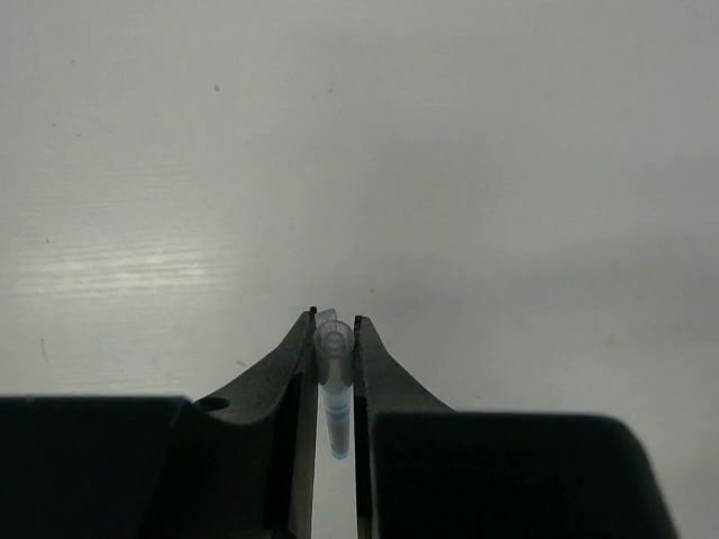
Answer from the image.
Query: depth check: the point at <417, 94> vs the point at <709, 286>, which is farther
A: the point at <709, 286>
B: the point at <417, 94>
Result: A
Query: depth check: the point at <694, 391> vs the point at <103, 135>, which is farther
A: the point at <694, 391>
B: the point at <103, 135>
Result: A
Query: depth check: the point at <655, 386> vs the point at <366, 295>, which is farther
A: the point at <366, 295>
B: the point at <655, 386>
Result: B
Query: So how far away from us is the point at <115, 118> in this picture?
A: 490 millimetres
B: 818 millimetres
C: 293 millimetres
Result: C
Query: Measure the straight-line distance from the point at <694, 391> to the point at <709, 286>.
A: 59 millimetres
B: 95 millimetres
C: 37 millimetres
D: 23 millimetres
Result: B
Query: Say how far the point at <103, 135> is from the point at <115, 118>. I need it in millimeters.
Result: 14 millimetres.
